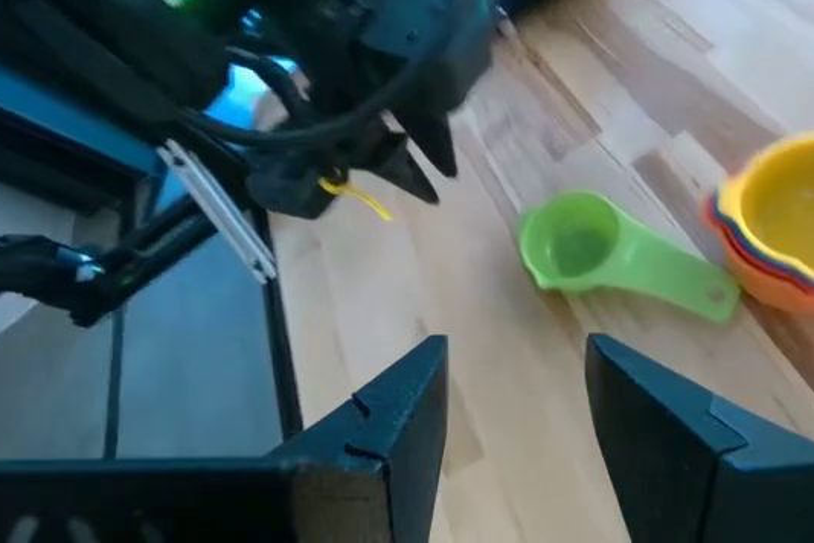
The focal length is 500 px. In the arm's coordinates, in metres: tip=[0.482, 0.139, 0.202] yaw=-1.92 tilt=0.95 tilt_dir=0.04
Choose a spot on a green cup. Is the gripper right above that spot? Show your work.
Green cup: pixel (619, 261)
Where the gripper would land: (673, 464)
Offset right in the picture ≈ -0.007 m
Offset up in the picture ≈ 0.113 m
Picture right, in the arm's axes = (cos(yaw), sin(yaw)) = (cos(-1.92), sin(-1.92)) = (-0.342, -0.940)
Picture up, in the arm's axes = (-sin(yaw), cos(yaw)) = (0.940, -0.342)
Move = offset right × picture right + offset up × picture up = -0.007 × (-0.342, -0.940) + 0.113 × (0.940, -0.342) = (0.109, -0.032) m
New position = tip + move = (0.482, 0.139) + (0.109, -0.032) = (0.591, 0.107) m
Distance to move = √(0.109² + (-0.032)²) = 0.114 m
Lined up (within 0.02 m)? 0.114 ≥ 0.02, so no
